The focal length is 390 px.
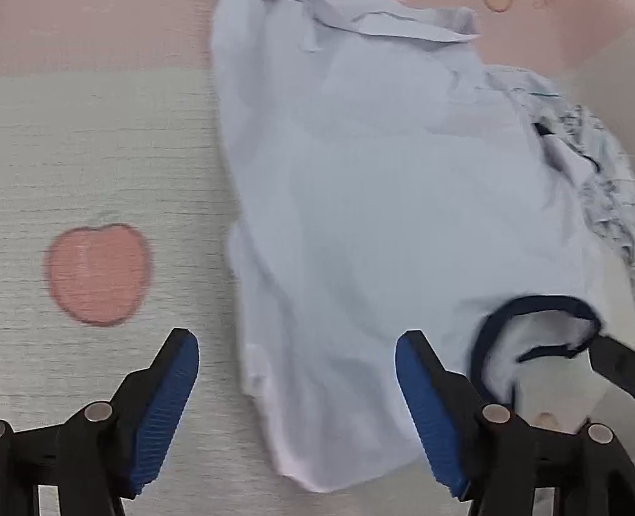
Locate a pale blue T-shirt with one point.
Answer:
(382, 195)

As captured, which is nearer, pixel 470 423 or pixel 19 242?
pixel 470 423

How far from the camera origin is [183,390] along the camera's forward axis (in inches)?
3.69

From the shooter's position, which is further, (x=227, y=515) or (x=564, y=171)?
(x=564, y=171)

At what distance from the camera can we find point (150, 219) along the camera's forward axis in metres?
0.211

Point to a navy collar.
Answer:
(533, 327)

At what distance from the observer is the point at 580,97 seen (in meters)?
0.441

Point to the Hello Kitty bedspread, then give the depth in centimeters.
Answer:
[19, 183], 18.5 centimeters

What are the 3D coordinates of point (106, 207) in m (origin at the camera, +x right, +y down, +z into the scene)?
(-0.124, -0.028, 0.202)

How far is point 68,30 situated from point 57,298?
0.228 m

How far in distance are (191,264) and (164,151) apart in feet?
0.263

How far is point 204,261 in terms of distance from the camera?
214 millimetres

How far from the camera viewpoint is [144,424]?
0.069m

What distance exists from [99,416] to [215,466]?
0.428 feet

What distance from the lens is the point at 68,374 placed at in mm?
162

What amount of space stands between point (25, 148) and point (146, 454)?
0.754 feet

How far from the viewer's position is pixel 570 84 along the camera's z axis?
44.9 centimetres

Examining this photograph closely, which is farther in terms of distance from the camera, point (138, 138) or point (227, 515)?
point (138, 138)

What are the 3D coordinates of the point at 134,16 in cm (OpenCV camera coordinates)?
(-15.4, -20.3, 25.3)

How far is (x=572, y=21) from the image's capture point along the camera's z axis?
16.06 inches
